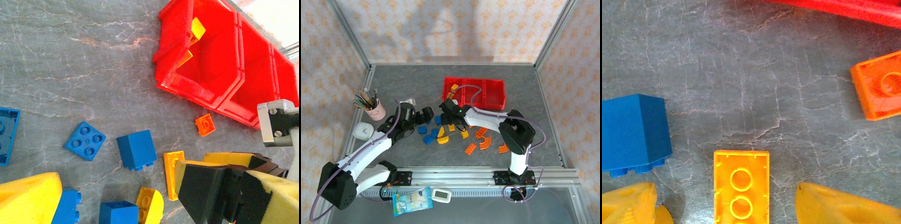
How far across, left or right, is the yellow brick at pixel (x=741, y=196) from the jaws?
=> Right 0.9 cm.
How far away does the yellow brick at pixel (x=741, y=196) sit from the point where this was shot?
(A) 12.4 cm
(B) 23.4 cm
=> A
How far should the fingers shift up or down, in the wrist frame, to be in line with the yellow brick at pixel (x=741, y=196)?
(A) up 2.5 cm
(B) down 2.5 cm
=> B
